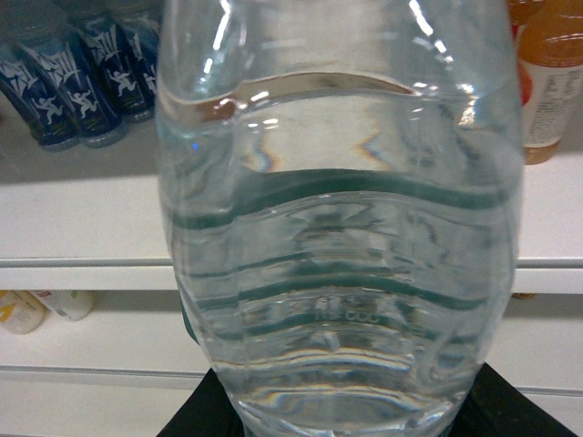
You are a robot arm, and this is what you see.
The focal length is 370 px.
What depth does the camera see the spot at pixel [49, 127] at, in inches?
20.4
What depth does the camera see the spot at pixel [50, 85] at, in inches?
18.8
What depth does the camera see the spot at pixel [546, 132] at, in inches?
13.8
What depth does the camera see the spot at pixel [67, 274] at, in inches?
14.9
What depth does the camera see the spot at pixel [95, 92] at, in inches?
19.4
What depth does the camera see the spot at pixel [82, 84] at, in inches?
18.7
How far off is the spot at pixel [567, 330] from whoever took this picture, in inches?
21.6
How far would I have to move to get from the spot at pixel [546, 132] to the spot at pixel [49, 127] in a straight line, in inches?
24.5
